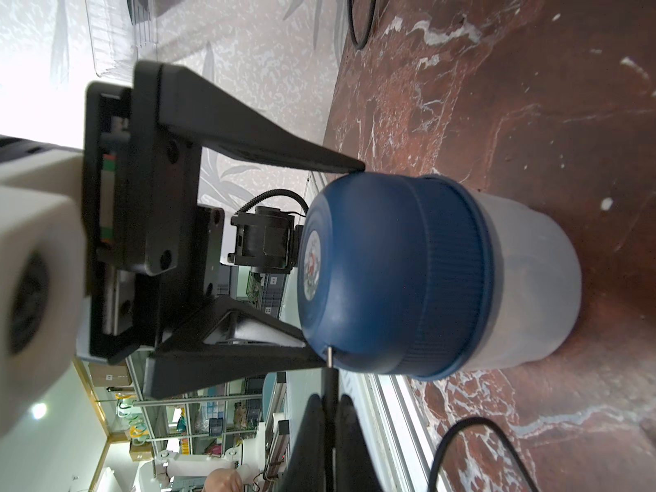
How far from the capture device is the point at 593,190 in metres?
0.122

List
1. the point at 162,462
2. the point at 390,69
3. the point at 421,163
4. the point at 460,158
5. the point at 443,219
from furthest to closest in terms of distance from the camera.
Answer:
the point at 162,462 → the point at 390,69 → the point at 421,163 → the point at 460,158 → the point at 443,219

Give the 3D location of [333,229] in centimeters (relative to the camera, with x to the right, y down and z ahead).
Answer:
(0.2, -0.6, 10.5)

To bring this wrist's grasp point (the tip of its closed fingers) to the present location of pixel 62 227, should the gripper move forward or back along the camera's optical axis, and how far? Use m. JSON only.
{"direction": "back", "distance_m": 0.042}

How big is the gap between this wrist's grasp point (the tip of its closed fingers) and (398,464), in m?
0.200

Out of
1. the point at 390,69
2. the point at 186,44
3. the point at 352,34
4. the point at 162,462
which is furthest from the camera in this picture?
the point at 162,462

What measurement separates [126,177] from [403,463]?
10.69 inches

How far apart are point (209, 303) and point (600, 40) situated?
22.4 cm

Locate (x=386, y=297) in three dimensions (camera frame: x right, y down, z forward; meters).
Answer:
(0.020, 0.017, 0.096)

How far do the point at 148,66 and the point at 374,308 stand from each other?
10.7cm

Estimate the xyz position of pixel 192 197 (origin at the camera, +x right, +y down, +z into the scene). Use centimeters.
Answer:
(-6.8, -2.3, 14.0)

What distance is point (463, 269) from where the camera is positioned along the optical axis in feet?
0.327

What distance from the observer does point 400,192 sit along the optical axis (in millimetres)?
106

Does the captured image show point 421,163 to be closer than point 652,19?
No

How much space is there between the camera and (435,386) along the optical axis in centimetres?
20.5

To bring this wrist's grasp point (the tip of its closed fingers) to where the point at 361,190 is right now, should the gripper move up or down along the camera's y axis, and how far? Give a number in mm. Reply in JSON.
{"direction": "up", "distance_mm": 71}

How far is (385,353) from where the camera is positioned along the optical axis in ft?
0.329

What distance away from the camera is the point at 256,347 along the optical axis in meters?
0.123

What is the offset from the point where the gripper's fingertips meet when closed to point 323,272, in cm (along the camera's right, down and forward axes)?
(-0.2, -4.2, 1.4)

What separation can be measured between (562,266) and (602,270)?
15mm

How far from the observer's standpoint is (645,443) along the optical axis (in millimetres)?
100

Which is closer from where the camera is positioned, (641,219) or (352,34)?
(641,219)

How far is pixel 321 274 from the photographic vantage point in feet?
0.364

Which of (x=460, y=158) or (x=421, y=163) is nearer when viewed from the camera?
(x=460, y=158)

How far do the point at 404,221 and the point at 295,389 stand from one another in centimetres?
62.2

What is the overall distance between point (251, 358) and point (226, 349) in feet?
0.037

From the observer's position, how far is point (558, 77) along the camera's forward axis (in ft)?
0.461
